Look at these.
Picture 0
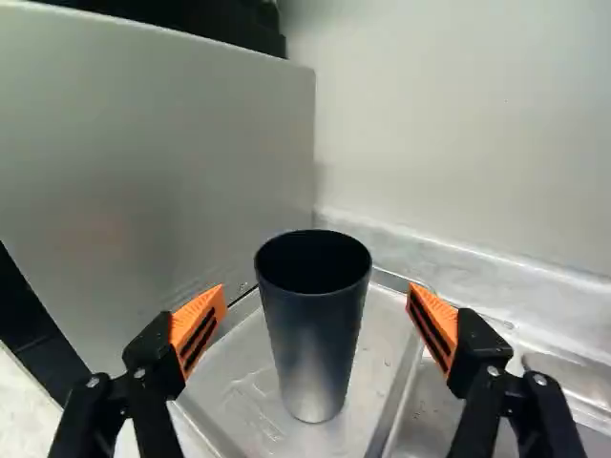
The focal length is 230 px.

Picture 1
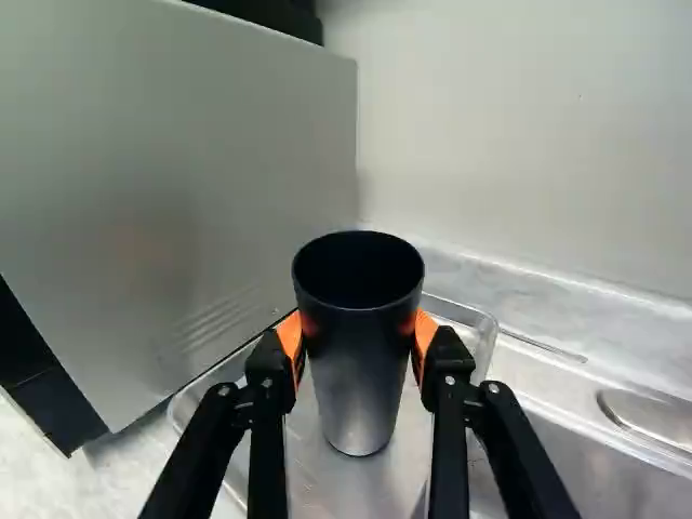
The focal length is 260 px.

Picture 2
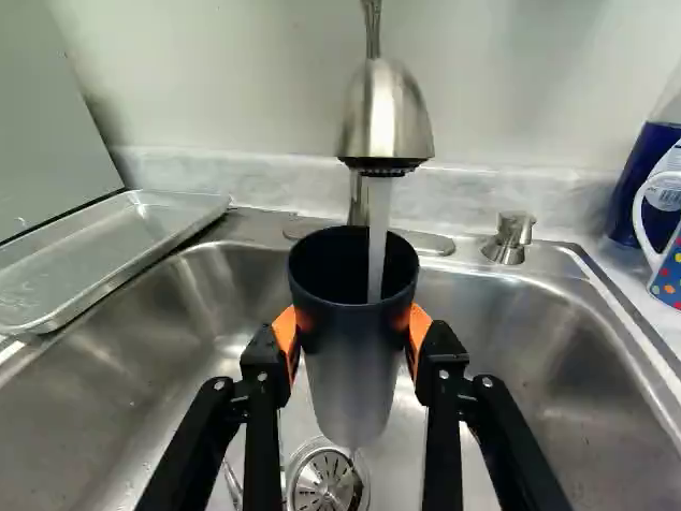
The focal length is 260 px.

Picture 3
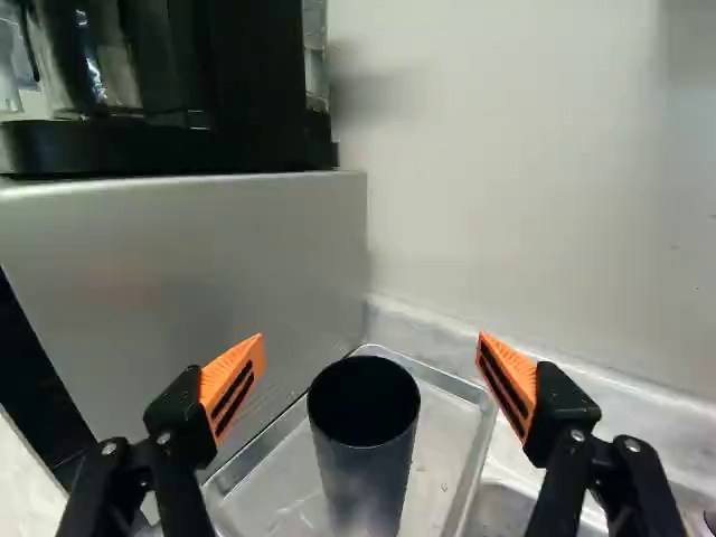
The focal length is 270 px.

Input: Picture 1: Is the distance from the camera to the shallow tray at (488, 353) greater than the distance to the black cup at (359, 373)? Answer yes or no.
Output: Yes.
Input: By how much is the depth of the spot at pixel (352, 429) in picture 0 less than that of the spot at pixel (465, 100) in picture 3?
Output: 13.0 cm.
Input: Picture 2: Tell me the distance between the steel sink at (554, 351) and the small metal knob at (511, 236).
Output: Approx. 14.8 cm.
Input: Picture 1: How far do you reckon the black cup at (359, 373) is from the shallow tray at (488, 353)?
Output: Approx. 22.2 cm.
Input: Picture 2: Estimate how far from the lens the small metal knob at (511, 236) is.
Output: Approx. 31.7 cm.
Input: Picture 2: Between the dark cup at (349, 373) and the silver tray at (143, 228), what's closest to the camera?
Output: The dark cup.
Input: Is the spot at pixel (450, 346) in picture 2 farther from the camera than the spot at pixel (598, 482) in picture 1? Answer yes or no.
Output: No.
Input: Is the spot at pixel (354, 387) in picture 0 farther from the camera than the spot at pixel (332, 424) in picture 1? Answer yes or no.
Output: Yes.
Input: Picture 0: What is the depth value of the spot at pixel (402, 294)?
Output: Approx. 37.6 cm.
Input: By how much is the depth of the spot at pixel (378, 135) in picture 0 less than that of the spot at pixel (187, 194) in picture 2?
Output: 12.7 cm.
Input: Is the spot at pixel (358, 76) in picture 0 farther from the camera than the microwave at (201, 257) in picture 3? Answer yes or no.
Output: Yes.
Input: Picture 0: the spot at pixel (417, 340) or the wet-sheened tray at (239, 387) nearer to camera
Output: The wet-sheened tray at (239, 387).
